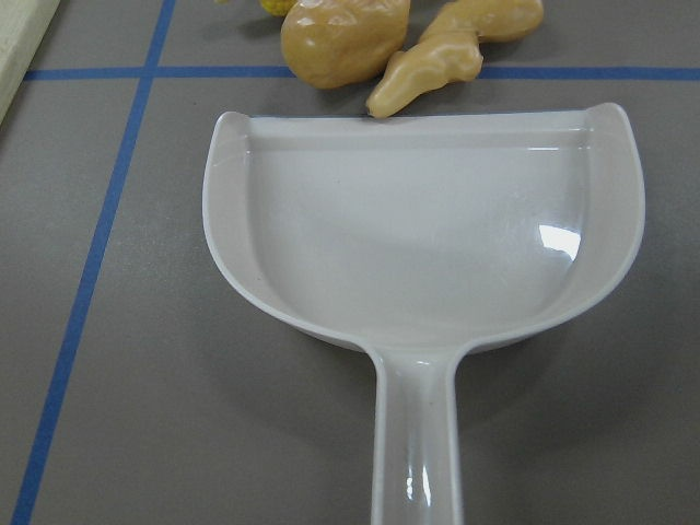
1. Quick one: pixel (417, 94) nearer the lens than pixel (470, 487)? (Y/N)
N
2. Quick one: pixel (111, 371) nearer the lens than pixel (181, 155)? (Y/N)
Y
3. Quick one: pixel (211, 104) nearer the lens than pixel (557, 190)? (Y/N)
N
